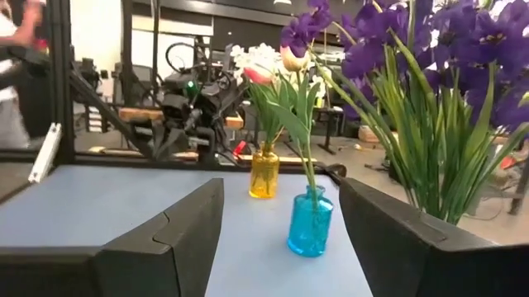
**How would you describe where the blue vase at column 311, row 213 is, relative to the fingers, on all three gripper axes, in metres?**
Right: 0.062 m, down: 0.186 m, forward: 0.255 m

